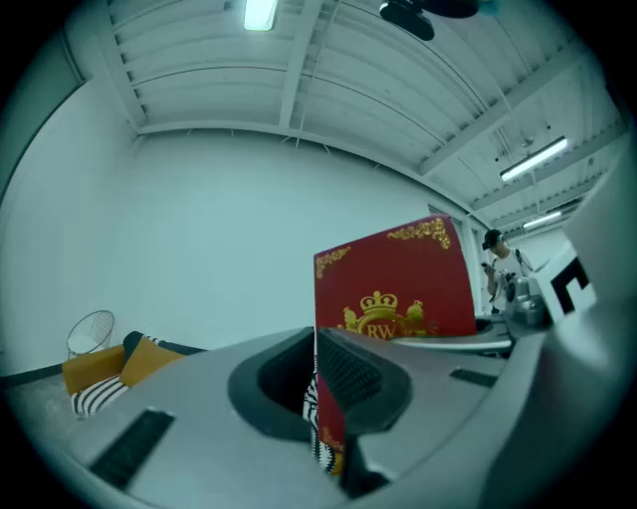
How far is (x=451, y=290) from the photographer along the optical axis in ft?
0.30

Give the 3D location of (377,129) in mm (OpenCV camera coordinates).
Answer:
(665, -1393, 1319)

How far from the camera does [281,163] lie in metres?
1.30

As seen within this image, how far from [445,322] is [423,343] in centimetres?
2.3

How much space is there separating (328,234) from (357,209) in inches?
17.30

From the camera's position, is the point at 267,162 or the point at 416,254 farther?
the point at 267,162

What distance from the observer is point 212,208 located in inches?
40.23

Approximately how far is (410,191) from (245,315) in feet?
7.75

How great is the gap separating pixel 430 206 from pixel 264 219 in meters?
2.31

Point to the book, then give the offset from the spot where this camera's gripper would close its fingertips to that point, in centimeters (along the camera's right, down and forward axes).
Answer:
(398,282), offset (6.3, -2.8, 1.1)

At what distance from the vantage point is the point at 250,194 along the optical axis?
3.739ft

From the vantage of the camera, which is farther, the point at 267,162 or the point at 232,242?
the point at 267,162

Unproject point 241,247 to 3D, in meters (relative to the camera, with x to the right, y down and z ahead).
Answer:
(-0.560, -0.054, 1.028)

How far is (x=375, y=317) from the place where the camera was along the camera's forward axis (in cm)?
12.5

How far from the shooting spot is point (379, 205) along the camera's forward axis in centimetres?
152.8

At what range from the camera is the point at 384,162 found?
1569 millimetres

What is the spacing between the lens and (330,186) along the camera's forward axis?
1395 millimetres

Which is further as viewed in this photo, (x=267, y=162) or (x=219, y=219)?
(x=267, y=162)
